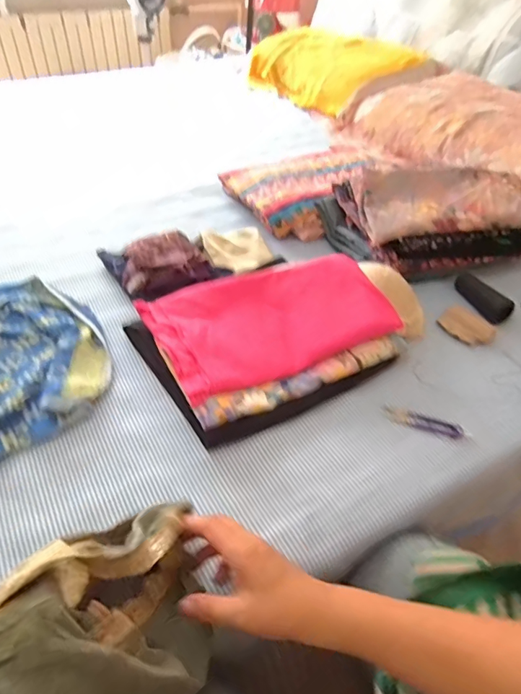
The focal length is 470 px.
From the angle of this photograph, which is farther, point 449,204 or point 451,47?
point 451,47

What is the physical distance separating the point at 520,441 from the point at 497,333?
0.622ft

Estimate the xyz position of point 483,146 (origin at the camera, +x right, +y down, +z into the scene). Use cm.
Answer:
(49.1, -44.2, 104.4)

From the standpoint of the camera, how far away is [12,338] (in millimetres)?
657

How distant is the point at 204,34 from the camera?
2.068 meters

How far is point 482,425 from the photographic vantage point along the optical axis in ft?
1.999

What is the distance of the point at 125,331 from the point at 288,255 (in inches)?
13.99

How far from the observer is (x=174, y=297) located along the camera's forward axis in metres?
0.669

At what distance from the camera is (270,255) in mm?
838

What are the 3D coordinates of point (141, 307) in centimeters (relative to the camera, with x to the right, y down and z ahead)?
(-16.6, -5.5, 66.2)

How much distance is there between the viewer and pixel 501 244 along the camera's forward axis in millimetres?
811

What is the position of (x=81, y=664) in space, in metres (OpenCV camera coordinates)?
(-0.115, 0.204, 0.304)

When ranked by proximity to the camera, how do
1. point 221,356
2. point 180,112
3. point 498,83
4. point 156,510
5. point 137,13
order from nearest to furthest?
1. point 156,510
2. point 221,356
3. point 498,83
4. point 180,112
5. point 137,13

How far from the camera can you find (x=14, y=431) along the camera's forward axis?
1.811 ft

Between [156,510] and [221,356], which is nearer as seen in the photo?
[156,510]

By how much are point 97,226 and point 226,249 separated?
0.299 m

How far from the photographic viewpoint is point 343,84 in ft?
4.255

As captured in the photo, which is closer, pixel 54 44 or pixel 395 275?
pixel 395 275

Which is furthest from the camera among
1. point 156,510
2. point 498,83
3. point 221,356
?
point 498,83

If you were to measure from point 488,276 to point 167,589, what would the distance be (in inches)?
28.27

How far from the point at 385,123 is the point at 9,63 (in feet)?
6.036

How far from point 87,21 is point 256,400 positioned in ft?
7.641

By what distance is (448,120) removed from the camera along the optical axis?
114.5 cm
